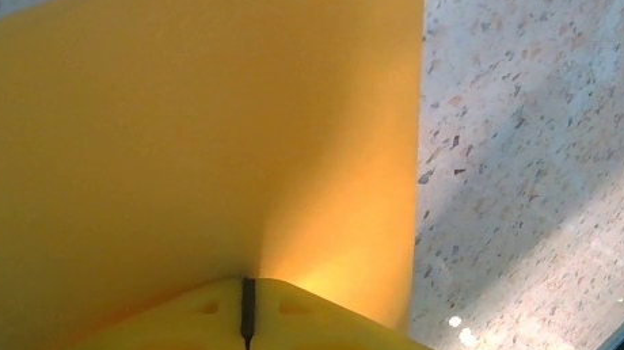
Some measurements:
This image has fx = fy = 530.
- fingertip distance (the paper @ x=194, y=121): 4.2 centimetres
